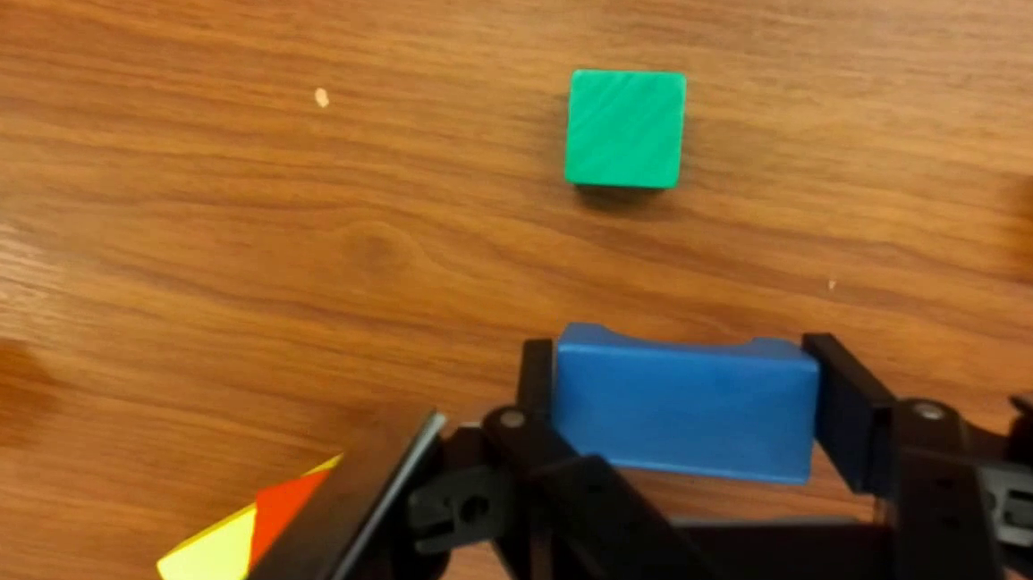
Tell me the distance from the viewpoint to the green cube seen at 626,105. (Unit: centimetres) 18.1 cm
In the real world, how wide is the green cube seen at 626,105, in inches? 1.2 in
